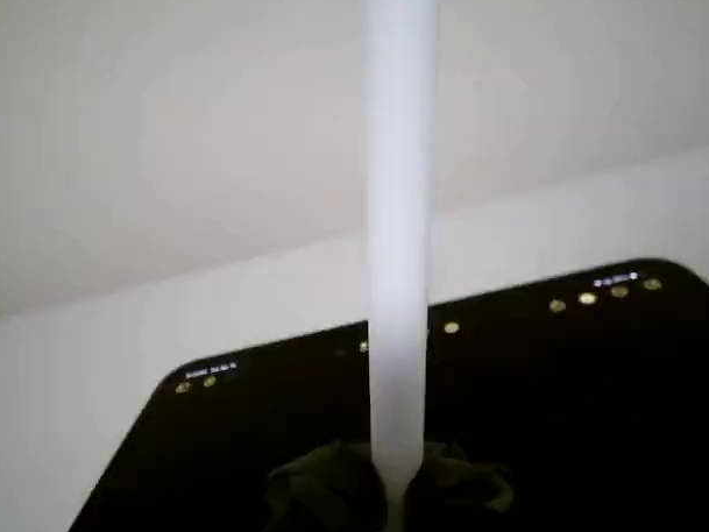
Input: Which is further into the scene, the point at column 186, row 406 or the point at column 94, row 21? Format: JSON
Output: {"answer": "point at column 94, row 21"}
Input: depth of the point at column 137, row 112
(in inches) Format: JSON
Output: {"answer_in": 8.5}
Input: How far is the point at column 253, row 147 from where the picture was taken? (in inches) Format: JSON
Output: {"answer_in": 8.8}
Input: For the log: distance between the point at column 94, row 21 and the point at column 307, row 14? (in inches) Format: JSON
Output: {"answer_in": 4.1}
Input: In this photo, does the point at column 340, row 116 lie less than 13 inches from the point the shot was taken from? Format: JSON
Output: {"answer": true}
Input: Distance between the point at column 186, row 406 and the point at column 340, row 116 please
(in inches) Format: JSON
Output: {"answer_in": 6.4}
